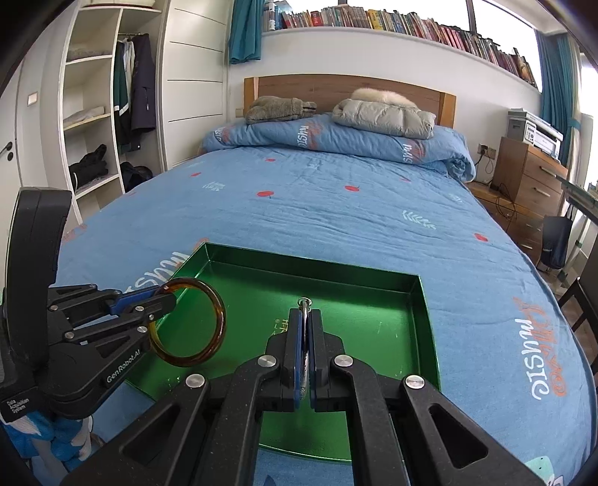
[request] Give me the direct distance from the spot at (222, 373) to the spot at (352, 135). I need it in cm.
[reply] The distance is about 115.5 cm.
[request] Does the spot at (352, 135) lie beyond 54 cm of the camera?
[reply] Yep.
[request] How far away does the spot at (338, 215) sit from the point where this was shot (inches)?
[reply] Its depth is about 19.0 in.
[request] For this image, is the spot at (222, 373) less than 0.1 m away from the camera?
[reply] Nope.
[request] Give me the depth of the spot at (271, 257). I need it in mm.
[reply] Somewhere near 297 mm.
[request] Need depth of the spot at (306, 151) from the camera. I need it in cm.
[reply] Close to 110.5 cm.
